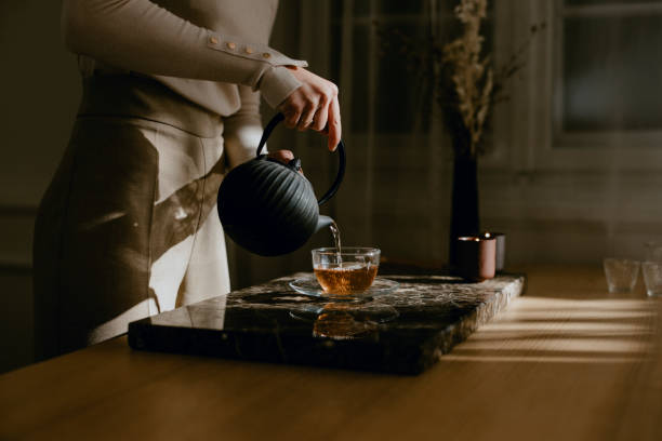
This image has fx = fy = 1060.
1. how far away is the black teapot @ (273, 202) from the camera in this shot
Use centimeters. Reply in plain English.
The z-distance from the camera to the black teapot @ (273, 202) is 124.4 cm.
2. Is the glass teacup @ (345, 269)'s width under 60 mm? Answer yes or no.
No
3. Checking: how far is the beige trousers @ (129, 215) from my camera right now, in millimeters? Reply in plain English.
The beige trousers @ (129, 215) appears at a camera distance of 1468 mm.
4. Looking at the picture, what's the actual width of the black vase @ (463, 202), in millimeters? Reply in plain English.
The physical width of the black vase @ (463, 202) comes out to 45 mm.
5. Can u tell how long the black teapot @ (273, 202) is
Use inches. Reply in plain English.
The length of the black teapot @ (273, 202) is about 6.7 in.
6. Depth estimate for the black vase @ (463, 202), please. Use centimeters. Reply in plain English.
From where the picture was taken, the black vase @ (463, 202) is about 183.9 cm away.
